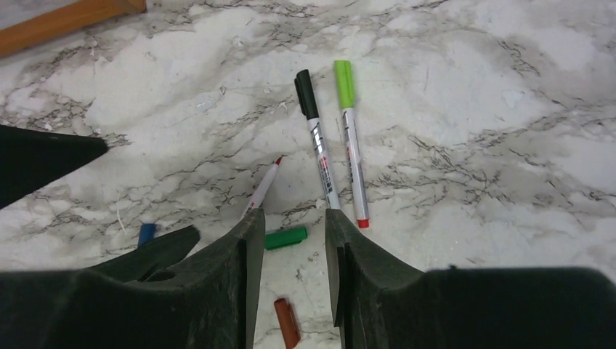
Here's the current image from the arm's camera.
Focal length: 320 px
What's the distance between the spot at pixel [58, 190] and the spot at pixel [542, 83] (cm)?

It's about 44.9 cm.

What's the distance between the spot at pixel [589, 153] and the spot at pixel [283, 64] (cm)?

It's about 25.8 cm.

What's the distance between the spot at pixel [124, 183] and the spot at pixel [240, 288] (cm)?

It's about 26.0 cm.

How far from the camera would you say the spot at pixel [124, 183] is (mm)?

Maybe 300 mm.

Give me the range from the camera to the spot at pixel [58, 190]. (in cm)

Estimated at 31.0 cm.

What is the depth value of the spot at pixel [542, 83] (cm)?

Close to 24.8 cm.

